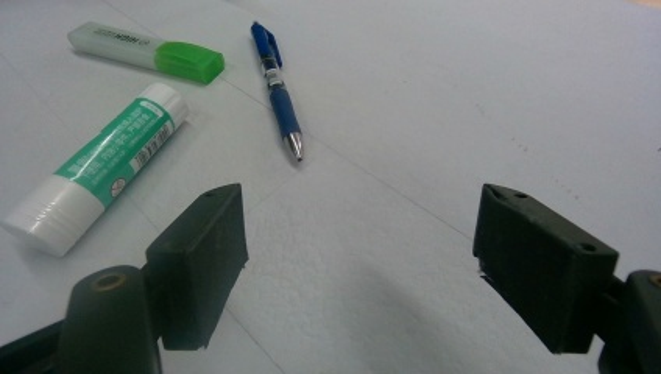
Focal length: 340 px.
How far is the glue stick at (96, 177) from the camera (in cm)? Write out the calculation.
True span ≈ 9.5 cm
Endpoints: (27, 242), (182, 98)
Apparent span = √((182 − 27)² + (242 − 98)²) = 212 px
Distance from the camera = focal length × true span ÷ apparent span = 340 × 9.5 ÷ 212 = 15.2 cm
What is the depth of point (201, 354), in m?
0.124
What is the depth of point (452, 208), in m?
0.163
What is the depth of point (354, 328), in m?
0.130
